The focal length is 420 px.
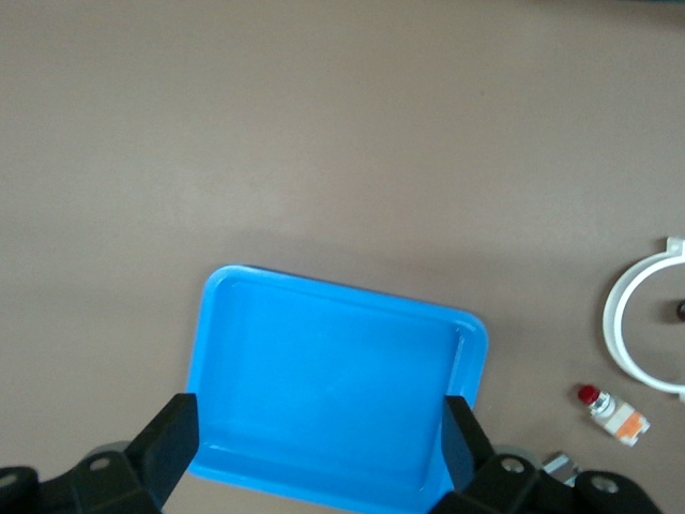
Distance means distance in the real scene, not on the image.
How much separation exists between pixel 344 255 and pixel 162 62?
316mm

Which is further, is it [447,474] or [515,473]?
[447,474]

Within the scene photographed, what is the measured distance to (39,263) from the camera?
51.1 cm

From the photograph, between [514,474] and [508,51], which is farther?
[508,51]

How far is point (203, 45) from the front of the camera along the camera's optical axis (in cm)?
48.7

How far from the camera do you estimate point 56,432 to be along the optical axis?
526 mm

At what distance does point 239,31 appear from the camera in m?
0.485

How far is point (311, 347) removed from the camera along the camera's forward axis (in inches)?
20.06

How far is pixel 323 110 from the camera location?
49.0cm

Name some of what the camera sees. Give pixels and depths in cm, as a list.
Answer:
- tray [333,375]: 51.2 cm

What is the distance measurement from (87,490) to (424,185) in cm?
45.1

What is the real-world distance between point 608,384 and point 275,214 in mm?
457

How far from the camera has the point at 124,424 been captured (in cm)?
52.4

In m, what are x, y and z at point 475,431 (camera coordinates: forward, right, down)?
(0.123, 0.039, 0.051)

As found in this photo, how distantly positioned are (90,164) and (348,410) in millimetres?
437

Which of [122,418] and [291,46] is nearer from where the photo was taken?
[291,46]

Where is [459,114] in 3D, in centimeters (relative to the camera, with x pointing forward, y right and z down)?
(48.6, 13.4, -17.4)

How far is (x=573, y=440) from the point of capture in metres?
0.512
